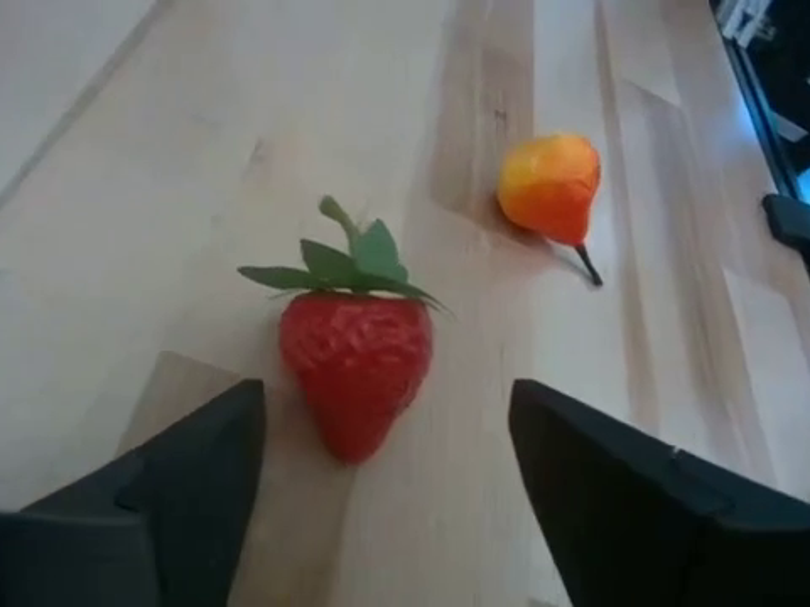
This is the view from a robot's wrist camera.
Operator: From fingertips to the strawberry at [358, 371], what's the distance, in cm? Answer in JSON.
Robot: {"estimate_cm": 1.5}
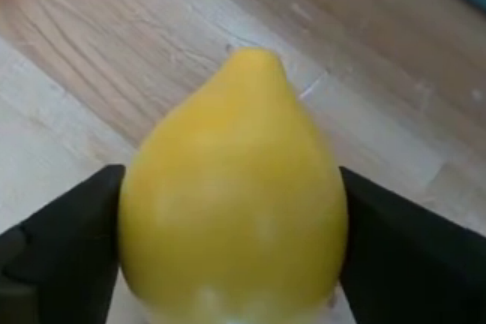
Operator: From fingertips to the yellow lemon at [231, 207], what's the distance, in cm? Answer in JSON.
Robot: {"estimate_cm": 2.9}
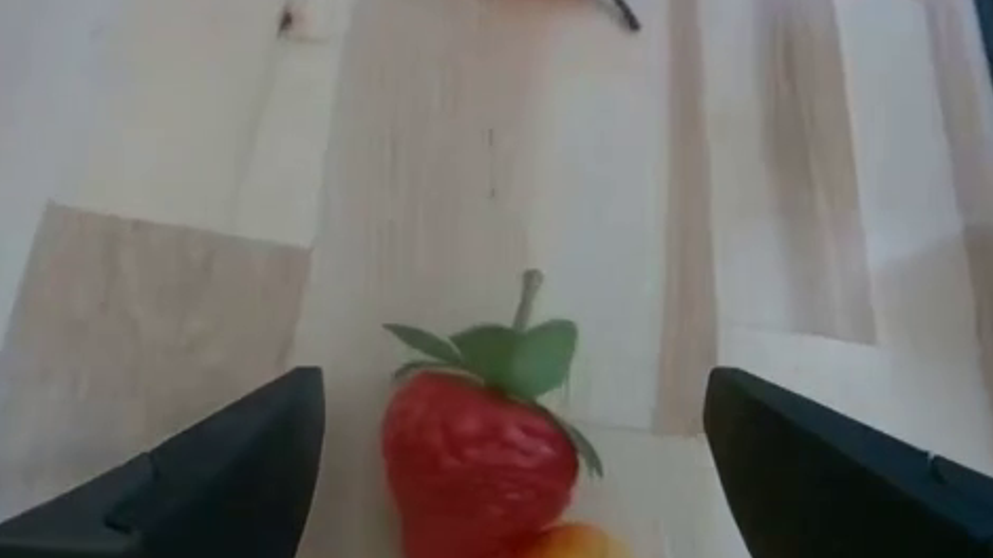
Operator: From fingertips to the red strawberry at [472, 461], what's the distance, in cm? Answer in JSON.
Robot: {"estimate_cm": 1.6}
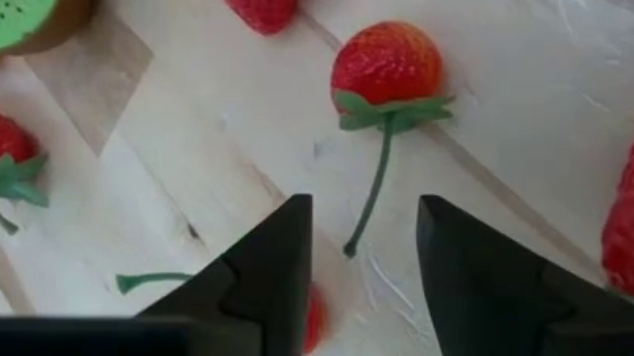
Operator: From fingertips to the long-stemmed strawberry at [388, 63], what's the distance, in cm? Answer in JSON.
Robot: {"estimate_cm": 3.4}
